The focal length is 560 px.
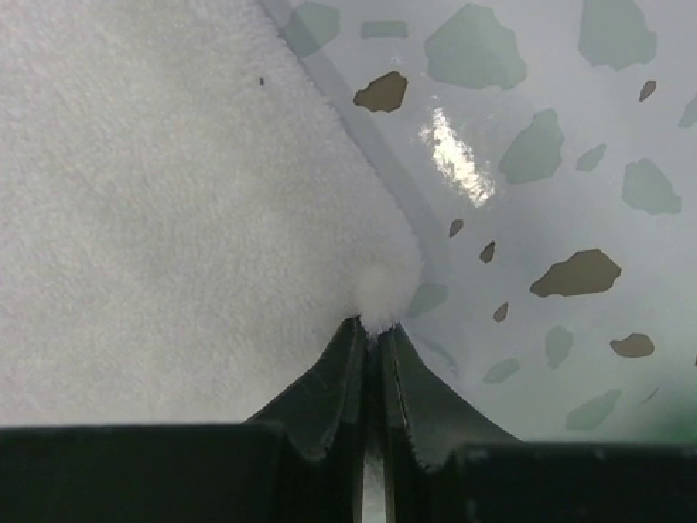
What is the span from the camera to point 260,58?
4.83 inches

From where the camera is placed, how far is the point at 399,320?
0.501 feet

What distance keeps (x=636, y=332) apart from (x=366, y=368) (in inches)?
3.87

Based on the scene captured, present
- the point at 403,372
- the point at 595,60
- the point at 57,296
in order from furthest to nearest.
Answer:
the point at 57,296, the point at 595,60, the point at 403,372

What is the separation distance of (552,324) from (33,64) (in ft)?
0.474

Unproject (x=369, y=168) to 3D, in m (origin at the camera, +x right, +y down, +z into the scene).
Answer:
(0.005, -0.022, 0.134)

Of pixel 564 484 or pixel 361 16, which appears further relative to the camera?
pixel 361 16

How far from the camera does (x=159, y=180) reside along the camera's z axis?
135mm

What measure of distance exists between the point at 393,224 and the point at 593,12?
67 millimetres

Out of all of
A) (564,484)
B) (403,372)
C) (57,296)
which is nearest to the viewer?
(564,484)

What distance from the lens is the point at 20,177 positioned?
0.439 ft

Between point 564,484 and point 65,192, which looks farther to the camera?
point 65,192

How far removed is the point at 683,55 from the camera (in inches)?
4.96

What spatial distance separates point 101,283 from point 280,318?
0.047m

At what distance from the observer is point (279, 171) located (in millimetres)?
134

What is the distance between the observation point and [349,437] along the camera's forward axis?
0.071 m

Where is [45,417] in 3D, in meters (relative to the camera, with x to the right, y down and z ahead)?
(-0.086, 0.044, 0.161)

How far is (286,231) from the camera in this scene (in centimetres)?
14.1

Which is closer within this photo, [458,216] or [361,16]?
[361,16]

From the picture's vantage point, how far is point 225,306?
15.0 centimetres

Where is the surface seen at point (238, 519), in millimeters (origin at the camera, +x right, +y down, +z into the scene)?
(-6, 14, 31)

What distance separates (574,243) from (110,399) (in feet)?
0.443
